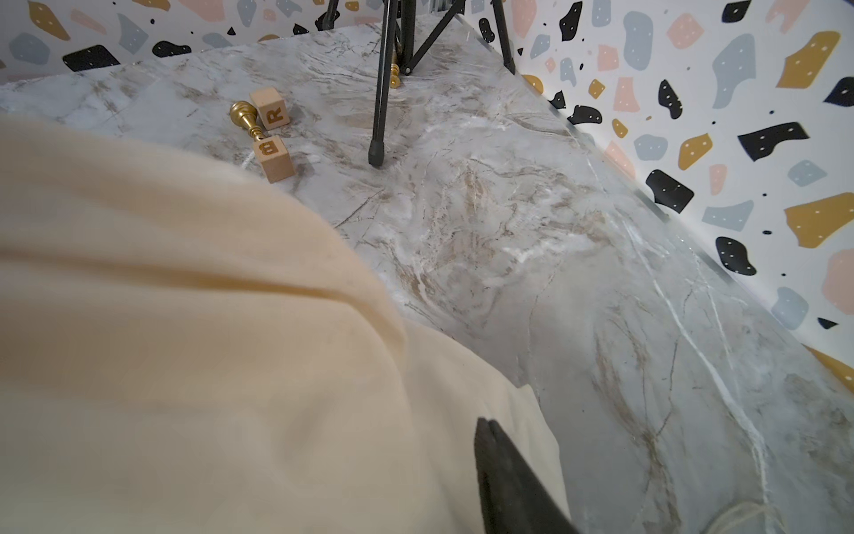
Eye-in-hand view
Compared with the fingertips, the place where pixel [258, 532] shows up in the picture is lower.
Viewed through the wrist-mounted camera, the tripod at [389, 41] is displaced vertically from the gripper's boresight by 5.6 inches up.
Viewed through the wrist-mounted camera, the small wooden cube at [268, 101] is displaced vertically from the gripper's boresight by 3.6 inches up.
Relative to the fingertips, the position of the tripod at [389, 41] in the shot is higher.
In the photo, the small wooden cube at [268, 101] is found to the left of the gripper.
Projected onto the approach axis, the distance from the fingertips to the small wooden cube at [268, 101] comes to 12.8 inches.
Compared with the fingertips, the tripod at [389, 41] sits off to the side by 1.3 inches left.
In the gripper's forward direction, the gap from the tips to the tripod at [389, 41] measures 11.9 inches.
